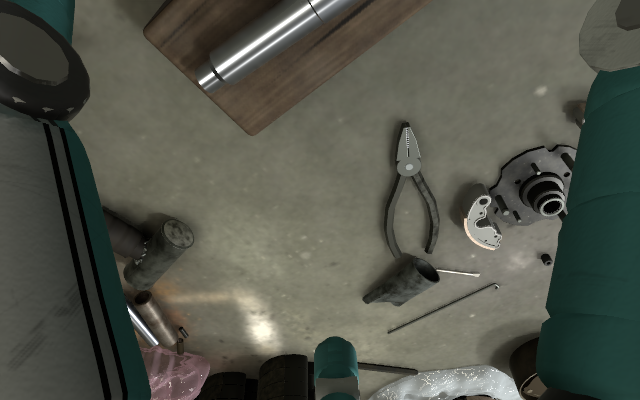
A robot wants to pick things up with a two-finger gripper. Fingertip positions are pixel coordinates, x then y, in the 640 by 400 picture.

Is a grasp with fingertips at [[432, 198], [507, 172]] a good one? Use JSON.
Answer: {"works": false, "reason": "slips"}

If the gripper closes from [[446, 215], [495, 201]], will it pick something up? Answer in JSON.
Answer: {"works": false, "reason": "blocked"}

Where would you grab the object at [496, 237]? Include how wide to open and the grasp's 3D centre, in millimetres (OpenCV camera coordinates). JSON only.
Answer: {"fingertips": [[473, 181], [474, 245]], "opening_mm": 90, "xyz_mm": [160, 16, 481]}

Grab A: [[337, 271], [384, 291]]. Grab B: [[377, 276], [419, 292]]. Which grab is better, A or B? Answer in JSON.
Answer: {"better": "B", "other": "finger_hits_object"}

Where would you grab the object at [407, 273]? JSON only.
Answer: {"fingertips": [[373, 280], [416, 300]]}

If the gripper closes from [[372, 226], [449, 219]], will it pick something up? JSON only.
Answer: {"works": true}

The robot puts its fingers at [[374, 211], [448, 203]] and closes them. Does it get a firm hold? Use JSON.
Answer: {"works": true}

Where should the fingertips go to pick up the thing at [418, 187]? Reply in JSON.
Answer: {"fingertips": [[369, 206], [450, 194]]}

